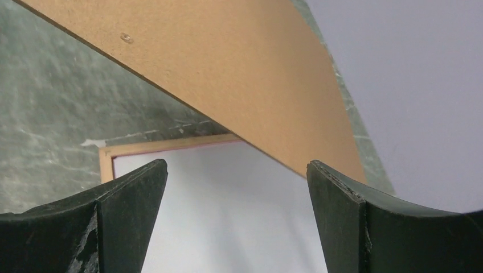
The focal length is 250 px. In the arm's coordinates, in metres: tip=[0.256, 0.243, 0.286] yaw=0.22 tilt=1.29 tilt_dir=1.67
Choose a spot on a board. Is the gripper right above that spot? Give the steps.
Board: pixel (235, 226)
Where the gripper would land: (176, 210)
Gap right in the picture ≈ 0.101 m
Gap up in the picture ≈ -0.022 m
Picture right, in the arm's axes = (cos(yaw), sin(yaw)) = (cos(0.22), sin(0.22)) = (0.976, 0.218)
Picture up, in the arm's axes = (-sin(yaw), cos(yaw)) = (-0.218, 0.976)
Move = gap right × picture right + gap up × picture up = 0.101 × (0.976, 0.218) + (-0.022) × (-0.218, 0.976) = (0.103, 0.001) m
Goal = tip + move = (0.256, 0.243) + (0.103, 0.001) = (0.359, 0.244) m
Length of the move = √(0.103² + 0.001²) = 0.103 m
Lined up (within 0.02 m)? 0.103 ≥ 0.02, so no
